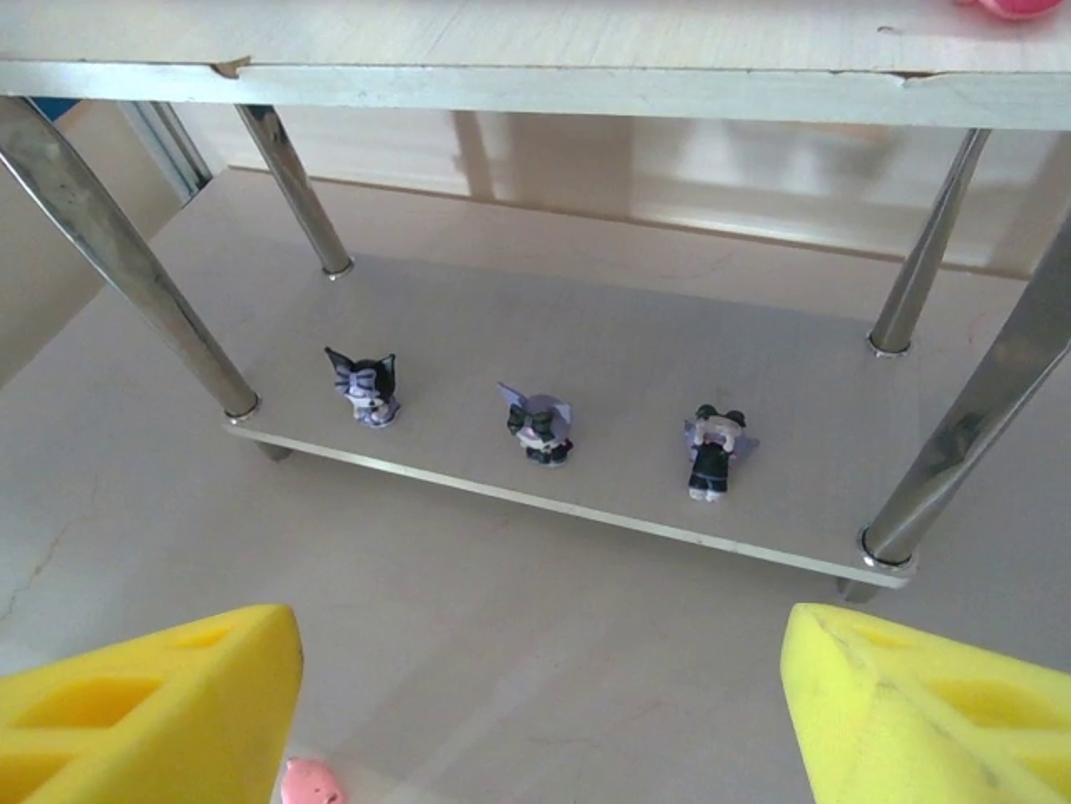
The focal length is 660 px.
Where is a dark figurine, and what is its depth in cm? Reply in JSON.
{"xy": [362, 381], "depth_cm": 44.1}
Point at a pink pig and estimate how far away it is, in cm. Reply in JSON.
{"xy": [307, 778], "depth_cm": 39.0}
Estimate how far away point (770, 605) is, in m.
0.436
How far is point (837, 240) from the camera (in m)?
0.618
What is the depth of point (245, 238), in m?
0.752
